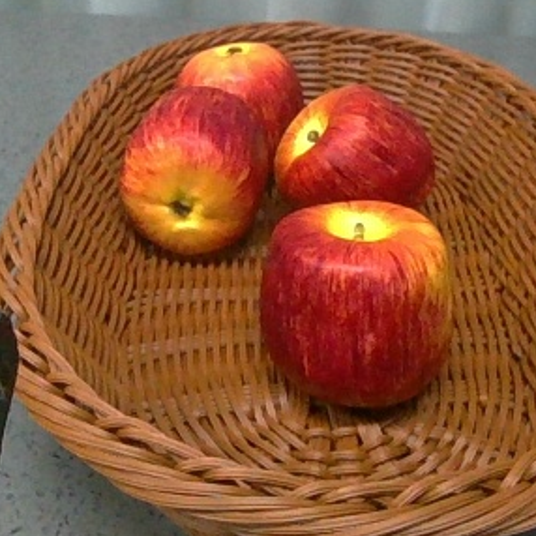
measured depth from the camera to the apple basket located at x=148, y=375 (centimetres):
27.4
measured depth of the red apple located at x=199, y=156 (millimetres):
308
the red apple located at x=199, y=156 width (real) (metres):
0.061
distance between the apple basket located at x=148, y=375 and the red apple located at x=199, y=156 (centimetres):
8.9
